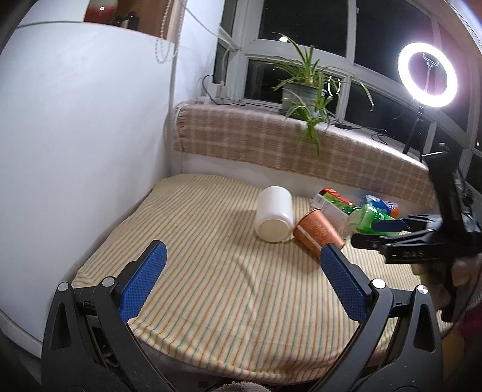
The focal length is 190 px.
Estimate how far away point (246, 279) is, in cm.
26.3
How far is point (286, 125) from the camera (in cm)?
44.6
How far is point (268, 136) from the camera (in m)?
0.469
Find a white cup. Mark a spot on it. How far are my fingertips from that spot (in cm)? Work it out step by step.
Where the fingertips would meet: pixel (240, 238), depth ≈ 13.1 cm
White cup: pixel (273, 221), depth ≈ 31.7 cm
Ahead = object depth − fingertip depth = 31.7 − 13.1 = 18.6 cm
Right of the fingertips ≈ 5.7 cm
Down from the fingertips ≈ 1.9 cm
Distance = √(ahead² + right² + down²) = √(18.6² + 5.7² + 1.9²) = 19.5 cm
